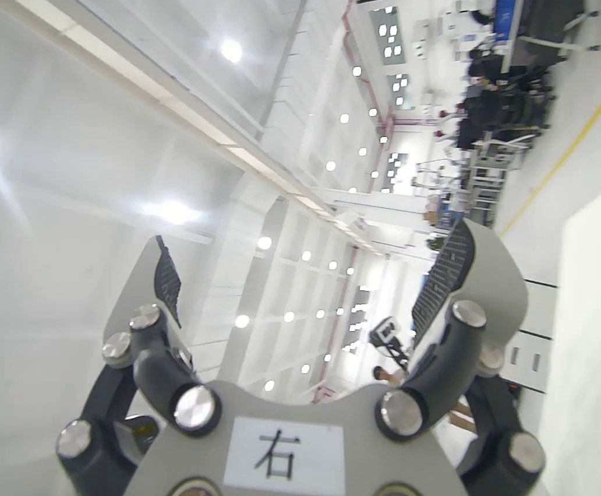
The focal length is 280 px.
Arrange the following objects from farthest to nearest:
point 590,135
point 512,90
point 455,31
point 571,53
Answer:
point 512,90 > point 455,31 > point 571,53 > point 590,135

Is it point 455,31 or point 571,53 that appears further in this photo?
point 455,31

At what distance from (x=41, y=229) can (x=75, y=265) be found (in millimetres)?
625

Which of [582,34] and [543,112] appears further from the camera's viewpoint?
[543,112]

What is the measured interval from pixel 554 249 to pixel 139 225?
5.208 metres

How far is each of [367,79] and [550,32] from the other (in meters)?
6.022

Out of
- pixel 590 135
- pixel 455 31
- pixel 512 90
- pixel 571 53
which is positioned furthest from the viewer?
pixel 512 90

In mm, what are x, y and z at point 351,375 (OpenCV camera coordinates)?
(1412, 3402, 7780)

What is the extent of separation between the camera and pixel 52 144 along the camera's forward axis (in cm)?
305.1

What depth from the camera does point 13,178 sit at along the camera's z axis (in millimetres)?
2828

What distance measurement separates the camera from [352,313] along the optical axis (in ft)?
26.723

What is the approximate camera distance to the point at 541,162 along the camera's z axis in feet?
12.072

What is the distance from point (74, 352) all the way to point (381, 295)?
22.726 ft

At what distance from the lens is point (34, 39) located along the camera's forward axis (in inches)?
102.87

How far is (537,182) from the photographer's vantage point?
3.726 m

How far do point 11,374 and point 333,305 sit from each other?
6.914 meters

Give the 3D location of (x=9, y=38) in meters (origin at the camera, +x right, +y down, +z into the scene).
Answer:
(-3.281, -2.326, 2.444)

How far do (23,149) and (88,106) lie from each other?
948 mm

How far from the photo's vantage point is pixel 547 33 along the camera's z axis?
2.319 m

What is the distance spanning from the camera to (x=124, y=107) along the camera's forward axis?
11.753 feet

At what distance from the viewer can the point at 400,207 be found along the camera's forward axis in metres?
6.141

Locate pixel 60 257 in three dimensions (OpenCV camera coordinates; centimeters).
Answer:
(-311.3, 13.8, 336.9)

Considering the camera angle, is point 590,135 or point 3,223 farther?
point 3,223
